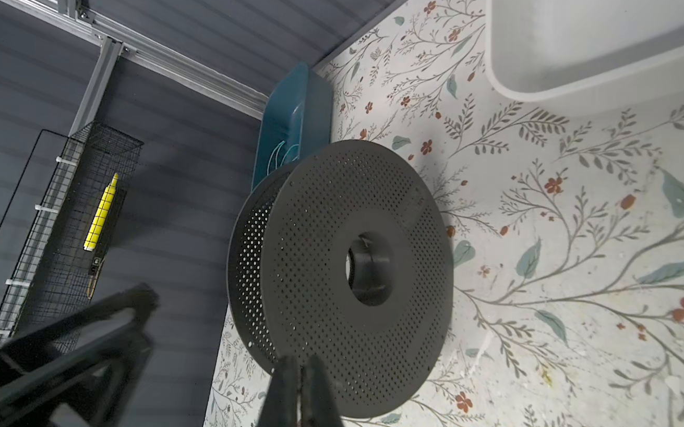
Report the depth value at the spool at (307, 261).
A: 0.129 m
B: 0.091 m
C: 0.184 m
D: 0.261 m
D: 0.261 m
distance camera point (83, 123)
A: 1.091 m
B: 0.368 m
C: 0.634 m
C: 0.634 m
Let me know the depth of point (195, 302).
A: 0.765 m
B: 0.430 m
A: 0.765 m
